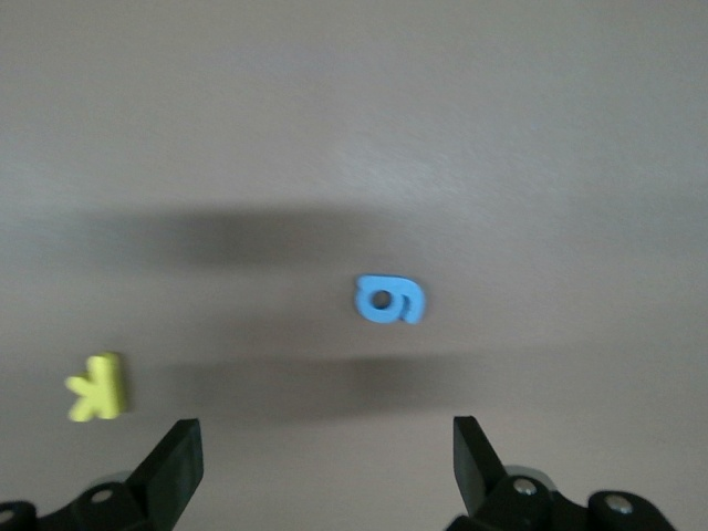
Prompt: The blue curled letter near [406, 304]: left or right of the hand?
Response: Right.

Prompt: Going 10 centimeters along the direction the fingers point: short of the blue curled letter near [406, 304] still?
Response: No.

